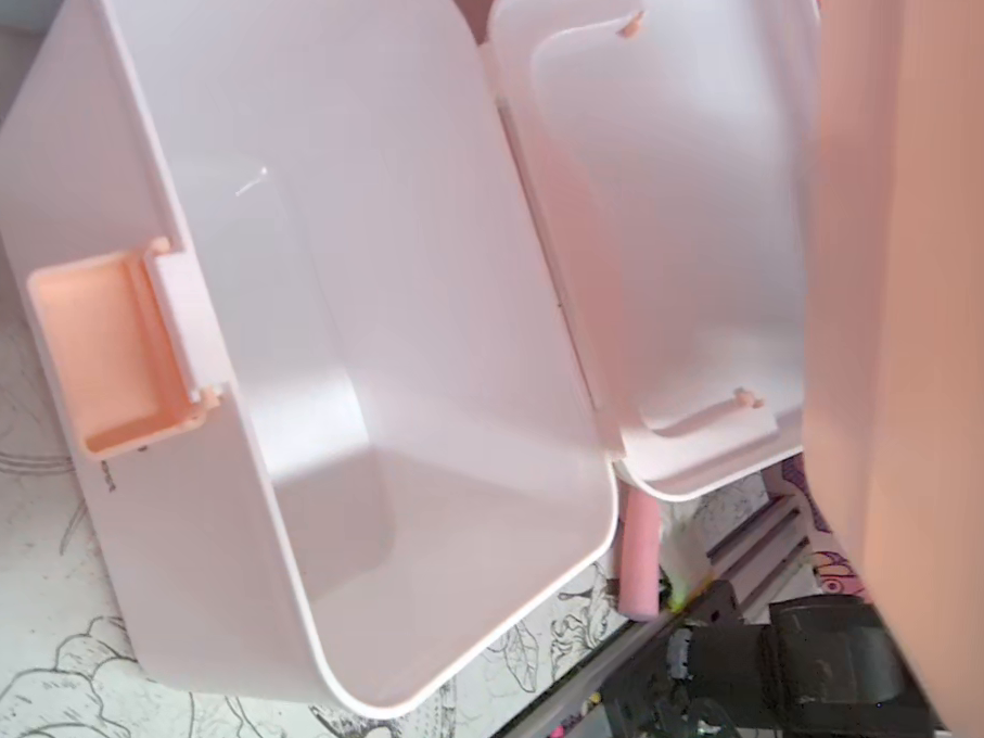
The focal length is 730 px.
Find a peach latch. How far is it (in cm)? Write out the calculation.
Pixel: (126, 316)
Endpoints: (105, 255), (161, 437)
Apparent size = √((161 - 105)² + (437 - 255)²) = 190 px
Actual size ≈ 4.5 cm
Distance = focal length · actual size / apparent size = 730 · 4.5 / 190 = 17.3 cm
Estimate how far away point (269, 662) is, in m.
0.193
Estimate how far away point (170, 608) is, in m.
0.229
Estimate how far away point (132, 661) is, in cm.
27.0
